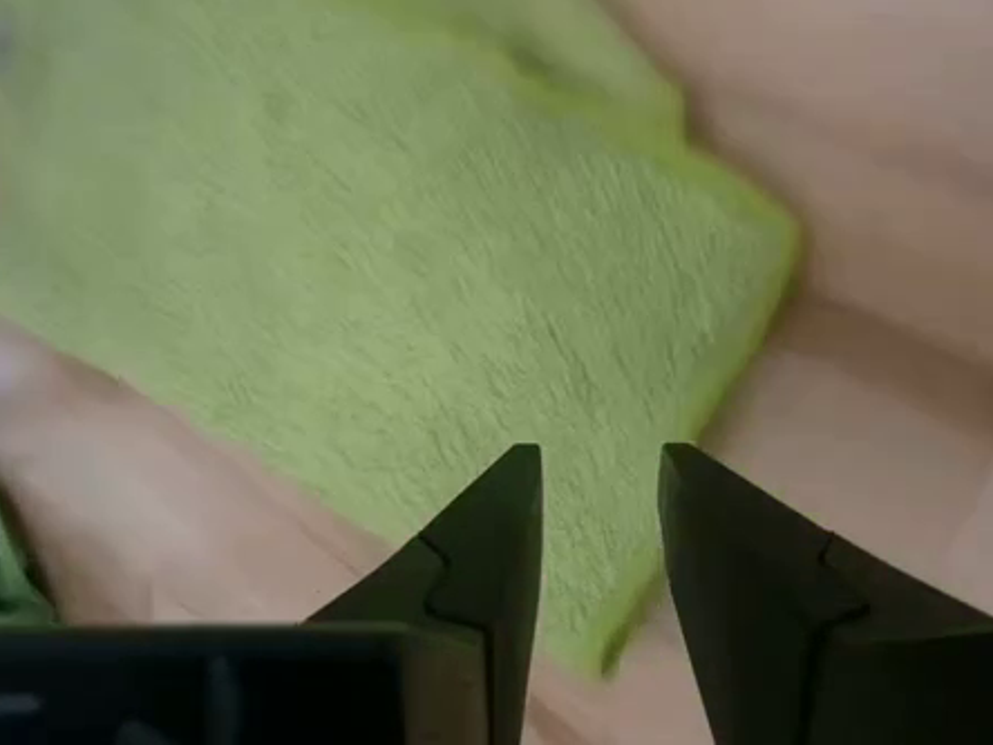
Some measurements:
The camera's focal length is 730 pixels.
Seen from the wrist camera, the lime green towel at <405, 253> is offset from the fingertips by 1.8 in to the left.
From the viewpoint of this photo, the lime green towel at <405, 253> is 7.5 in away.
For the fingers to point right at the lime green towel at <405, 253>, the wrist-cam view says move up.
